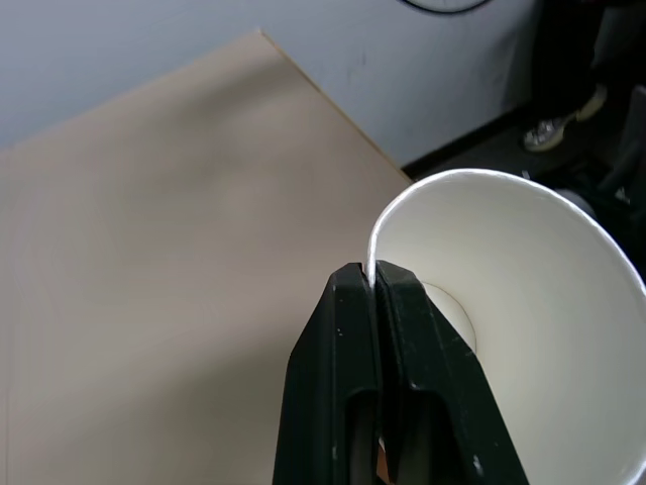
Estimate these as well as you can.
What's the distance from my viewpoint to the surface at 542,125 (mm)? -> The camera is 1173mm from the surface at 542,125.
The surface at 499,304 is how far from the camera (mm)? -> About 136mm.
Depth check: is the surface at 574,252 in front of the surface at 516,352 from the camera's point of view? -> Yes
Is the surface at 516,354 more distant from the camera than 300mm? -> No
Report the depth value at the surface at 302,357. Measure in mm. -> Roughly 66mm.
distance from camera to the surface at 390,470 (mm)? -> About 68mm from the camera.
